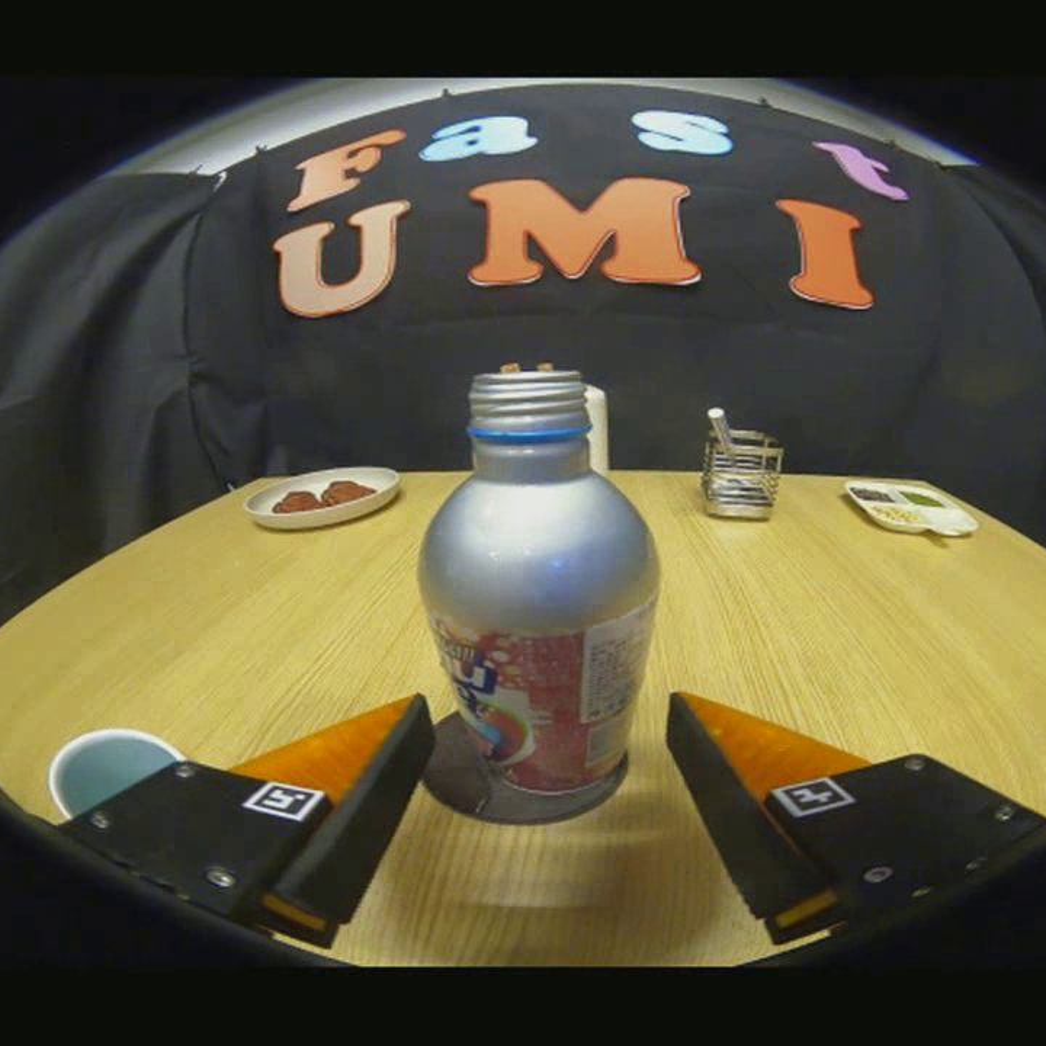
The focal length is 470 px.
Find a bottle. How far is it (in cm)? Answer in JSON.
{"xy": [538, 596], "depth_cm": 11.4}
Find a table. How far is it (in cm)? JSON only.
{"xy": [901, 654], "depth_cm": 23.7}
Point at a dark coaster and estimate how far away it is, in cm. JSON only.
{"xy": [465, 785], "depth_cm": 18.3}
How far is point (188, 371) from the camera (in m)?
0.720
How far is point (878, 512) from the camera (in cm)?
44.9
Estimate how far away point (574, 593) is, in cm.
11.5
